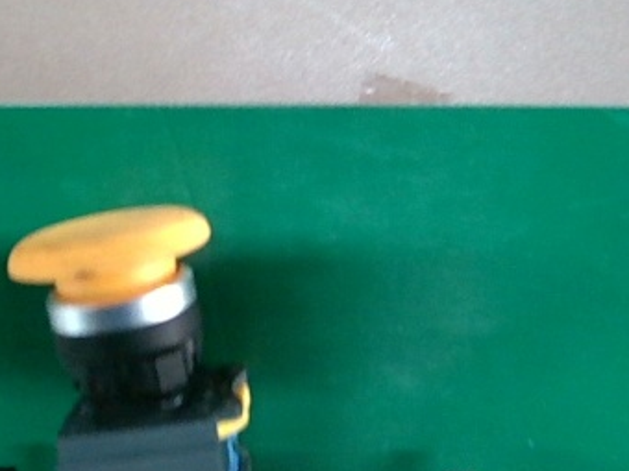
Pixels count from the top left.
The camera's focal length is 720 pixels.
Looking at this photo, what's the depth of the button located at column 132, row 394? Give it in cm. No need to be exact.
Around 13 centimetres.
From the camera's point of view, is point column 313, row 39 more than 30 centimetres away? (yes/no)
No.
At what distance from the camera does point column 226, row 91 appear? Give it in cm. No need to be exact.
Around 22 centimetres.
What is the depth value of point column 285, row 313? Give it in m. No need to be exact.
Around 0.16 metres.
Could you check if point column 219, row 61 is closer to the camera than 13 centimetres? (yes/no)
No.
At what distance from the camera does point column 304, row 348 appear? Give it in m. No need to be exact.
Around 0.16 metres.
